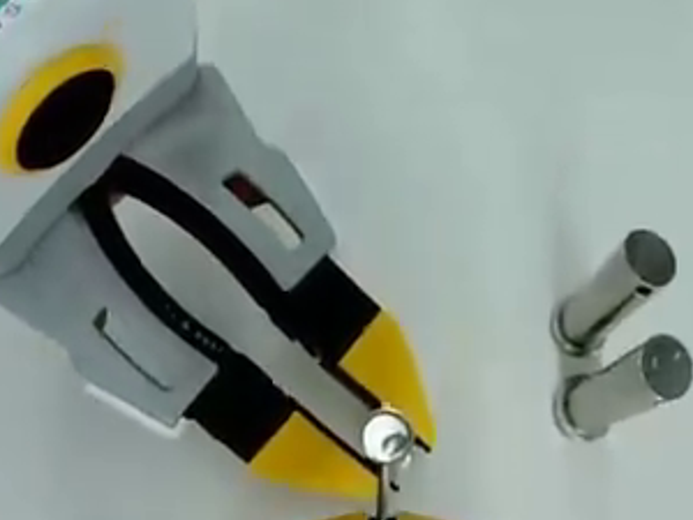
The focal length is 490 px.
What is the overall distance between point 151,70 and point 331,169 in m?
0.147

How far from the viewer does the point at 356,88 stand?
25.5cm

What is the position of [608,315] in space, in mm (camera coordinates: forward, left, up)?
(154, -92, -18)

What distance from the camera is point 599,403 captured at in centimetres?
14.4

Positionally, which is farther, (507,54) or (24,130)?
(507,54)

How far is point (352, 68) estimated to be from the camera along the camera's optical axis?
10.36 inches

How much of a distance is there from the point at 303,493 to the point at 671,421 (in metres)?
0.154

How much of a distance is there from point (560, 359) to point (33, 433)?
23.2cm

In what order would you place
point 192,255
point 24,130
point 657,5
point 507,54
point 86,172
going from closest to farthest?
point 24,130 → point 86,172 → point 192,255 → point 507,54 → point 657,5

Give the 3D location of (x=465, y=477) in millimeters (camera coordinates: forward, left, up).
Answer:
(164, -44, -79)

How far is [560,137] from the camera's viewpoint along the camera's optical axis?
234 millimetres

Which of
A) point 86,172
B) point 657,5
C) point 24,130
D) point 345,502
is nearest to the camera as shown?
point 24,130

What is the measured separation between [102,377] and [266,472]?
51mm

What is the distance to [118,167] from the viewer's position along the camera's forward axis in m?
0.117

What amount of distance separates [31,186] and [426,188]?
0.174 meters

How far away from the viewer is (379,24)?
0.926ft

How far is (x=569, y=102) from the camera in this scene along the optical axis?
0.805ft

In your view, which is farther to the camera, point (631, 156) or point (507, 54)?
point (507, 54)

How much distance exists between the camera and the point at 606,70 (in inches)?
10.18

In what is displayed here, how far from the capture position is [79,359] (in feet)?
0.365

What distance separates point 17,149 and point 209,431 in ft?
0.281

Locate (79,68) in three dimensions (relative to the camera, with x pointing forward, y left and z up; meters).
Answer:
(0.066, 0.042, 0.031)

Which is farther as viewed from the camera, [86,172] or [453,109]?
[453,109]
